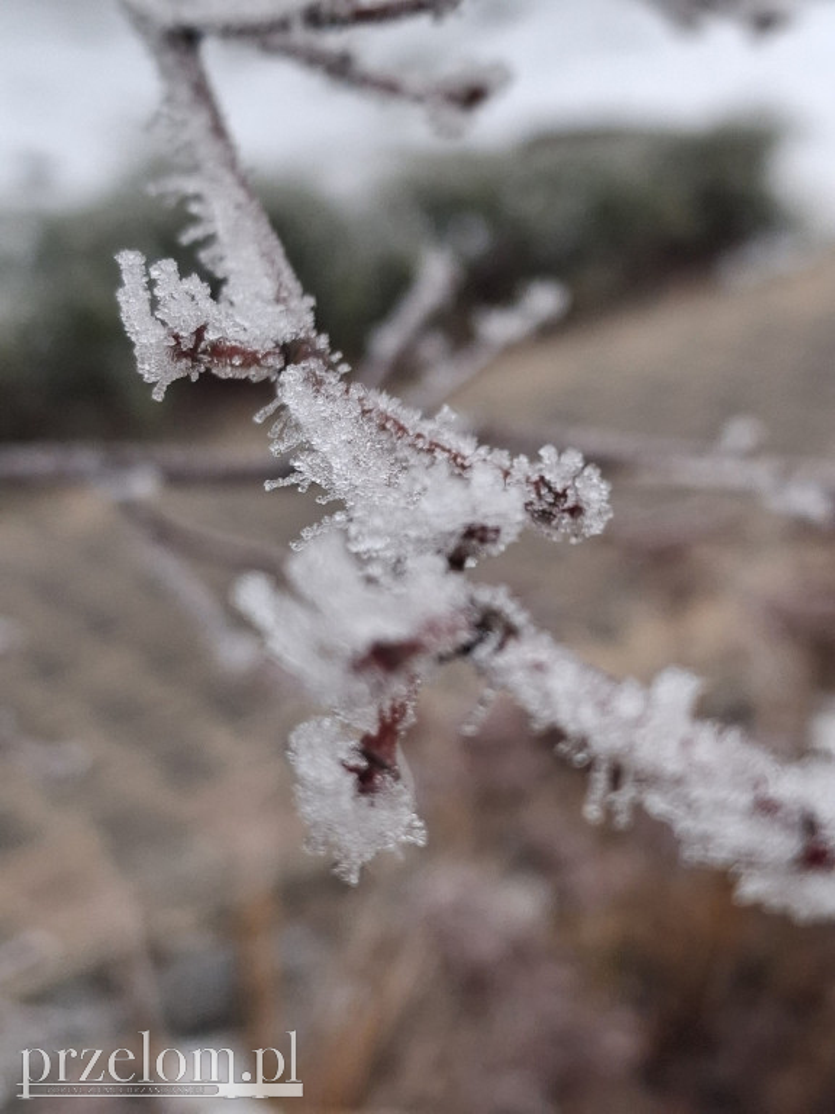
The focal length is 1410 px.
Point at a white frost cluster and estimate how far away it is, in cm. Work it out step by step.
Position in the image: (424, 475)
Edges: (273, 431), (600, 530)
Size in the image = sqrt((600 - 273)**2 + (530 - 431)**2) = 342 px
Actual size ~ 2.8 cm
Distance = focal length * actual size / size in the image = 1410 * 2.8 / 342 = 11.5 cm
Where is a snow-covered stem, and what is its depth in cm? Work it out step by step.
Position in the image: (395, 84)
Edges: (258, 44), (487, 99)
Size in the image = sqrt((487 - 258)**2 + (99 - 44)**2) = 236 px
Actual size ~ 2.7 cm
Distance = focal length * actual size / size in the image = 1410 * 2.7 / 236 = 16.1 cm
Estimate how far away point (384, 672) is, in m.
0.106
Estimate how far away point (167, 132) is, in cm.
14.3
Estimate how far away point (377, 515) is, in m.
0.114
